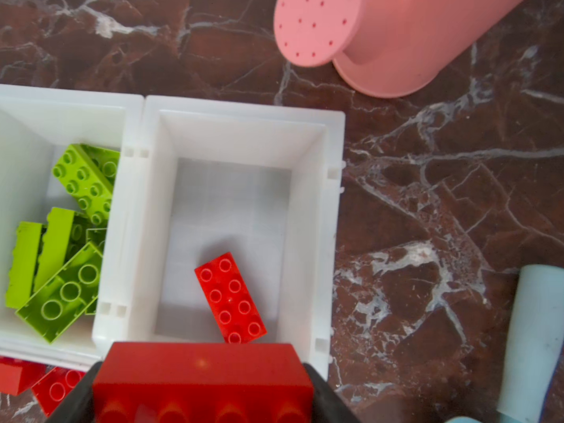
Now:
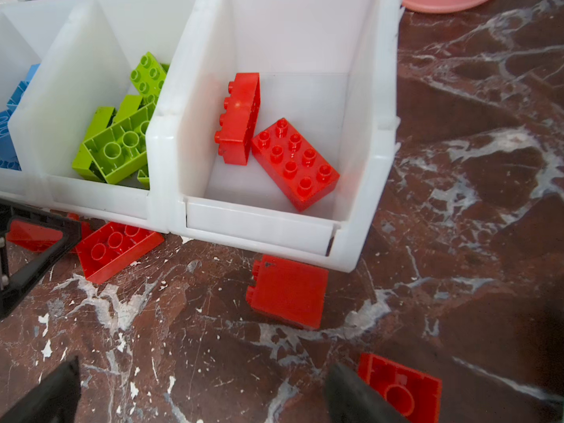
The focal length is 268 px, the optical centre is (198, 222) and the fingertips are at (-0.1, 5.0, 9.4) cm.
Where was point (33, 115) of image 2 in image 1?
out of view
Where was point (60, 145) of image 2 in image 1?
out of view
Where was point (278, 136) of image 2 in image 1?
[219, 275]
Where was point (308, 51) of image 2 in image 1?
[253, 156]
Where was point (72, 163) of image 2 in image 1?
[4, 299]
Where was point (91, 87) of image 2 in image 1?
[8, 196]
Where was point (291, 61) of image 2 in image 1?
[234, 159]
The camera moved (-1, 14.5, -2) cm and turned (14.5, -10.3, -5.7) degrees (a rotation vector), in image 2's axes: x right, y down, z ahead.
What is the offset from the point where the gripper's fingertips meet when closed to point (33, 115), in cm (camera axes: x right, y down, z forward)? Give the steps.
Same point in image 1: out of view, so can't triangulate
Depth ≈ 20.1 cm
Right of the camera ≈ -12.4 cm
Down from the camera ≈ -7.5 cm
From the fingertips = (right, down, depth) - fingertips = (-12.4, -7.5, 20.1) - (-0.1, 5.0, 9.4) = (-12.3, -12.5, 10.7) cm
If I closed now, would that point be between the fingertips? no
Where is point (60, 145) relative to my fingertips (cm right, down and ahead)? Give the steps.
Same point in image 1: out of view, so can't triangulate
Depth ≈ 22.6 cm
Right of the camera ≈ -11.6 cm
Down from the camera ≈ -6.1 cm
From the fingertips = (right, down, depth) - fingertips = (-11.6, -6.1, 22.6) - (-0.1, 5.0, 9.4) = (-11.5, -11.1, 13.2) cm
If I closed now, would that point be between the fingertips? no
